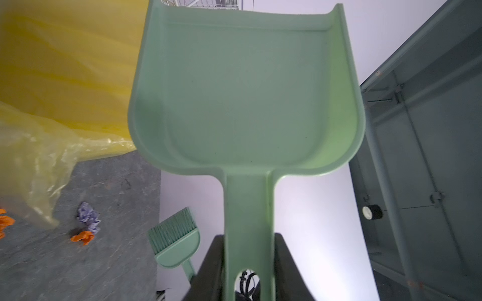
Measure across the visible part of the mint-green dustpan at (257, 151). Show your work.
Real size ≈ 11.8 cm
Edge pixels: (137, 149), (354, 154)
Apparent size = √((354 − 137)² + (154 − 149)²) = 217 px
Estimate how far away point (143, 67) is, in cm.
10.6
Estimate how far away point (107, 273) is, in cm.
44.4
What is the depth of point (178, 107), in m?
0.124
